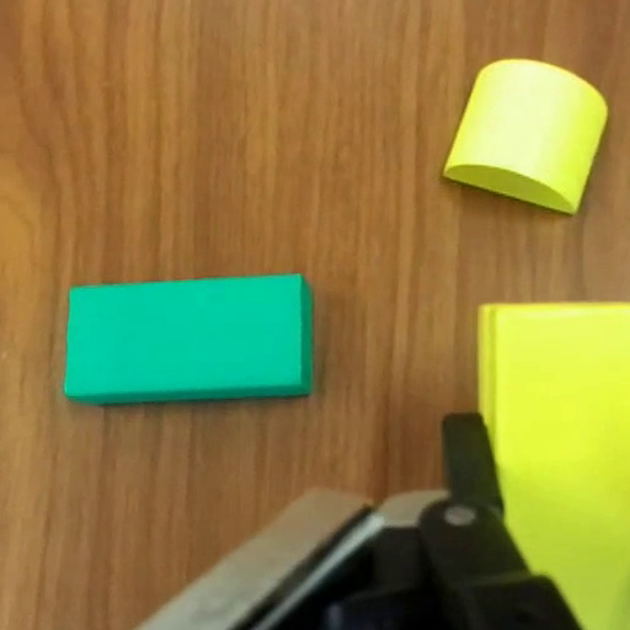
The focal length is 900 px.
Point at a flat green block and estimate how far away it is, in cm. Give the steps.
Position in the image: (188, 341)
Edge pixels: (67, 344), (313, 335)
Span in the image = √((313 − 67)² + (344 − 335)²) = 246 px
True span ≈ 6.1 cm
Distance = focal length × true span ÷ span in the image = 900 × 6.1 ÷ 246 = 22.3 cm
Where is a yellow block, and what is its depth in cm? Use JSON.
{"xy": [582, 476], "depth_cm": 15.2}
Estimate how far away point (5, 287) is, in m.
0.251
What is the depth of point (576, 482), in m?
0.152
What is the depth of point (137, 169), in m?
0.255
